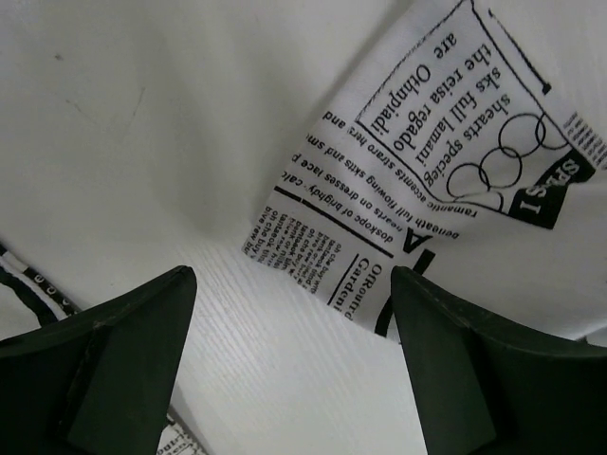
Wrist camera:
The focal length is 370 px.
Of the spot at pixel (149, 405) and the spot at pixel (336, 337), the one sitting further away is the spot at pixel (336, 337).
From the camera, the spot at pixel (154, 391) is more distant than the spot at pixel (48, 365) by 1.7 inches.
In terms of distance to the camera, between the spot at pixel (57, 357) and the spot at pixel (358, 262) the larger belongs to the spot at pixel (358, 262).
Relative to the camera, the spot at pixel (232, 281) sits at a depth of 6.8 inches.
Between the spot at pixel (154, 391) and the spot at pixel (232, 281), the distance is 2.7 inches.
